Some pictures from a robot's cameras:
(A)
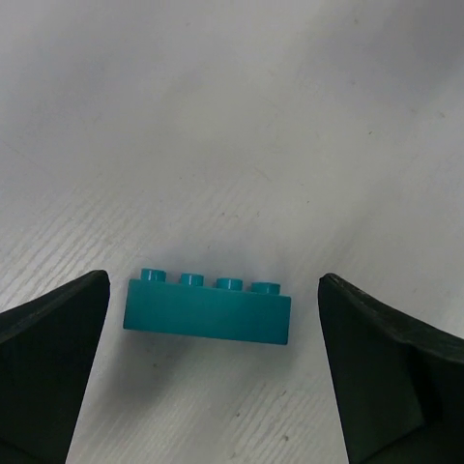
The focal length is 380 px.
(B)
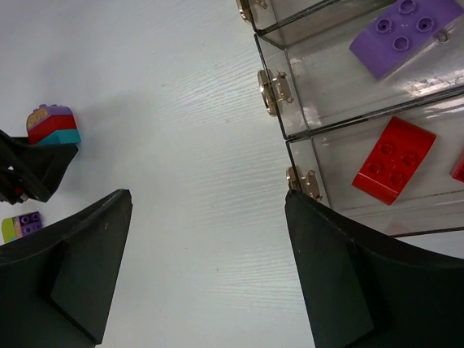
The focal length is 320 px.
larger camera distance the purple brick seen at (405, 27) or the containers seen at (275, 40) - The containers
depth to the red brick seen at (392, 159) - 23 centimeters
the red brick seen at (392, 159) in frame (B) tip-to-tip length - 6 centimeters
